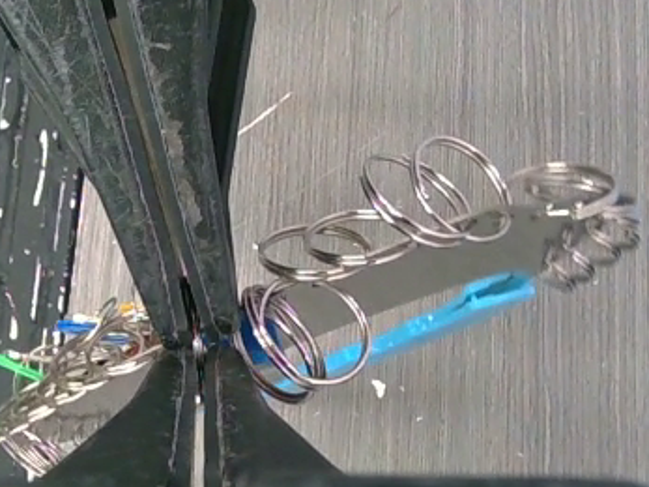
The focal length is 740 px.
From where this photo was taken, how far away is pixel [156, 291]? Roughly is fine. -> 0.12m
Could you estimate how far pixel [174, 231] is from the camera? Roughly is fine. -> 0.12m
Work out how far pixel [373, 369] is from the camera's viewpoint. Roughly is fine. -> 0.43m
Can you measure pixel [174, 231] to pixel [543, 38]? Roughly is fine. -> 0.39m
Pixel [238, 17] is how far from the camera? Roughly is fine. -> 0.16m
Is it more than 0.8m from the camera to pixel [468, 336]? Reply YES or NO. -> NO
